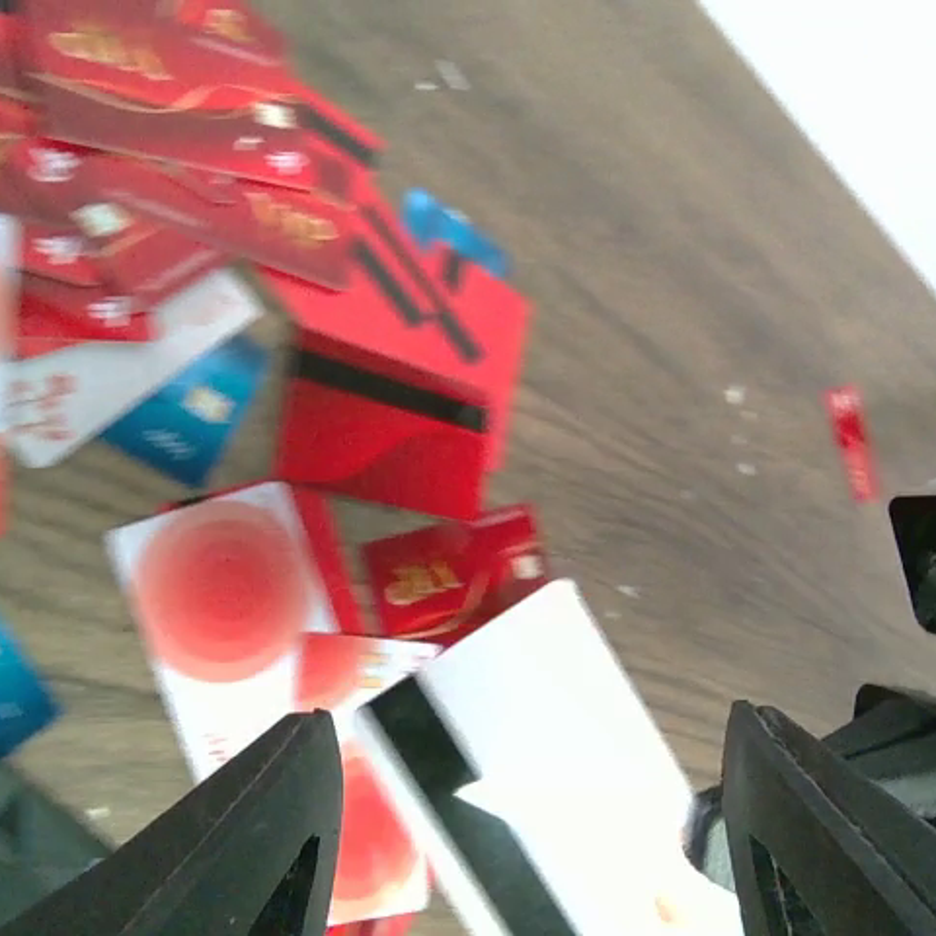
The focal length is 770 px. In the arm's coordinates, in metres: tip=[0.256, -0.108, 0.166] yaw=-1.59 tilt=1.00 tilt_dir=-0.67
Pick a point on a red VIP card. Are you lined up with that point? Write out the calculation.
Red VIP card: at (445, 580)
Going straight down, the gripper lands at: (137, 729)
Error right in the picture: about 0.101 m
Error up in the picture: about 0.051 m
Picture right, in the arm's axes = (cos(yaw), sin(yaw)) = (cos(-1.59), sin(-1.59)) = (-0.019, -1.000)
Picture up, in the arm's axes = (-sin(yaw), cos(yaw)) = (1.000, -0.019)
Move = error right * picture right + error up * picture up = 0.101 * (-0.019, -1.000) + 0.051 * (1.000, -0.019) = (0.049, -0.102) m
Goal = tip + move = (0.256, -0.108) + (0.049, -0.102) = (0.305, -0.210) m
Distance to move = sqrt(0.049^2 + (-0.102)^2) = 0.113 m
Lined up (within 0.02 m)? 0.113 >= 0.02, so no
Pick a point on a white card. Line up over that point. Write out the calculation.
White card: at (67, 394)
Going straight down, the gripper lands at: (137, 729)
Error right in the picture: about -0.031 m
Error up in the picture: about 0.087 m
Picture right, in the arm's axes = (cos(yaw), sin(yaw)) = (cos(-1.59), sin(-1.59)) = (-0.019, -1.000)
Picture up, in the arm's axes = (-sin(yaw), cos(yaw)) = (1.000, -0.019)
Move = error right * picture right + error up * picture up = -0.031 * (-0.019, -1.000) + 0.087 * (1.000, -0.019) = (0.088, 0.029) m
Goal = tip + move = (0.256, -0.108) + (0.088, 0.029) = (0.344, -0.079) m
Distance to move = sqrt(0.088^2 + 0.029^2) = 0.093 m
Lined up to begin with (within 0.02 m)? 0.093 >= 0.02, so no
